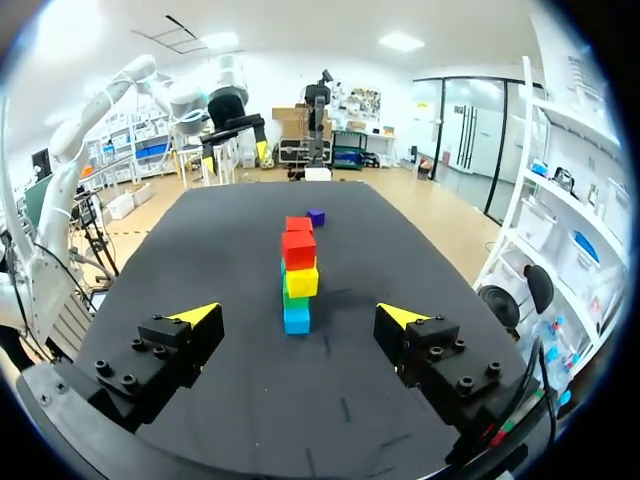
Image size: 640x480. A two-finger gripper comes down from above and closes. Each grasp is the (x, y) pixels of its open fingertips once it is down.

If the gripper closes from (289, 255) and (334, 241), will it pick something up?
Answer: No

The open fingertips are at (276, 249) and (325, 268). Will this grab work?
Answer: Yes

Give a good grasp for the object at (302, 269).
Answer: [[273, 259], [321, 259]]

